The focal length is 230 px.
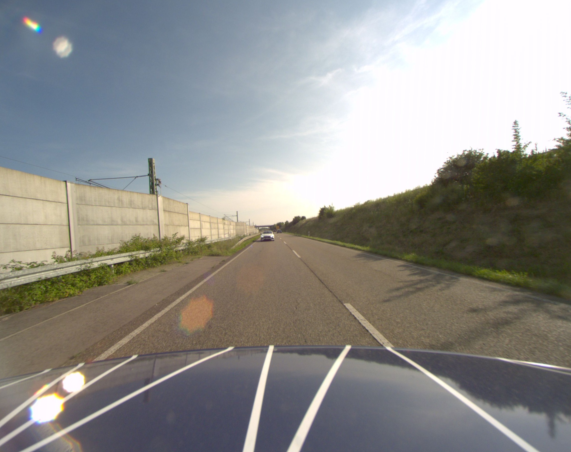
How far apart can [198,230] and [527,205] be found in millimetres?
27911

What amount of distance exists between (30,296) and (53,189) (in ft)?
24.0

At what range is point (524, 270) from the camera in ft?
24.4

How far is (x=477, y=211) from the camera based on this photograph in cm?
1235

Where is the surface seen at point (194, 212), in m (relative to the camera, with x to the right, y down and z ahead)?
(-11.20, -1.57, 27.23)

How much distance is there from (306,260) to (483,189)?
10.8 meters

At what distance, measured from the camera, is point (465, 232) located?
11.5m

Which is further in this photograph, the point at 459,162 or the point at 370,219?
the point at 370,219

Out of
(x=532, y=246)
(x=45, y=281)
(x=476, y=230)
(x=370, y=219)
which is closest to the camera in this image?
(x=45, y=281)

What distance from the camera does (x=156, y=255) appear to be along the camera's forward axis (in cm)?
989

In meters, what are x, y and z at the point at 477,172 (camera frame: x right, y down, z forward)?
(10.59, -2.92, 13.38)

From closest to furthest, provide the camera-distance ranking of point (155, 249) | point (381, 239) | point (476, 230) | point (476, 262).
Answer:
point (476, 262)
point (155, 249)
point (476, 230)
point (381, 239)

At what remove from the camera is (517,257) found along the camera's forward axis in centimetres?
816

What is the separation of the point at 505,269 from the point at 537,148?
8395 millimetres

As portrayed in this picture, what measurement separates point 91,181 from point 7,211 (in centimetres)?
1151

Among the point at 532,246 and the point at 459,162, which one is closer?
the point at 532,246

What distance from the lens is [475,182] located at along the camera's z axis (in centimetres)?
1491

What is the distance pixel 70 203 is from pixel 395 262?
47.8ft

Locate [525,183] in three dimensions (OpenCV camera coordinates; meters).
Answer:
(10.53, -1.83, 10.76)

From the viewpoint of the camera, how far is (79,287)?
5.77 metres

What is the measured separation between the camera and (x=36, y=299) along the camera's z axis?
476cm

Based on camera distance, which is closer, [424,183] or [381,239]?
[381,239]

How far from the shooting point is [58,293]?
5.31m
